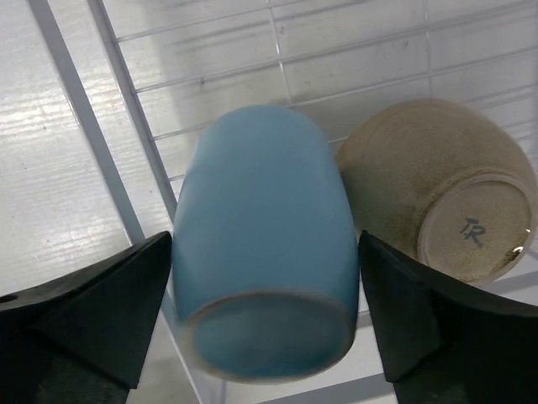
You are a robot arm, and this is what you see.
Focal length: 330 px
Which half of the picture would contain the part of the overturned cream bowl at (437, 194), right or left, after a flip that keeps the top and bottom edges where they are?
left
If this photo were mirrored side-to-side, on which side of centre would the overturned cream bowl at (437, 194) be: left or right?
left
